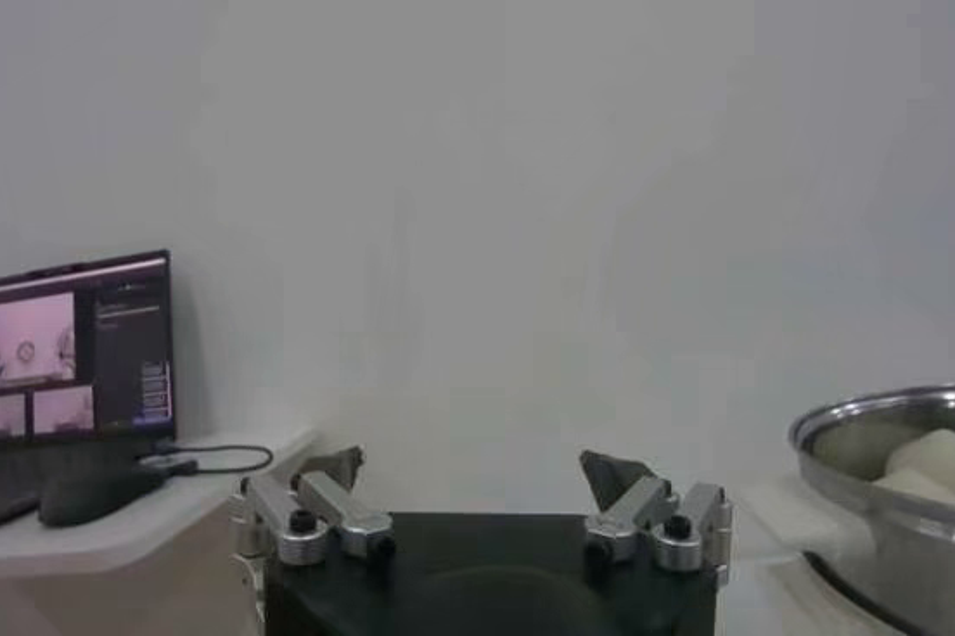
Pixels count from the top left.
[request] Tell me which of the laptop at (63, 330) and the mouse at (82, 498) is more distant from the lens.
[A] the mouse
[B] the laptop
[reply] B
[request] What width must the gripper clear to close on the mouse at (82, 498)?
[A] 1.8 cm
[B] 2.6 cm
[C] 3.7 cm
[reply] C
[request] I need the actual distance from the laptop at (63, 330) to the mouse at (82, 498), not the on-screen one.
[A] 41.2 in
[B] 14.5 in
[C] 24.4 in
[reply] B
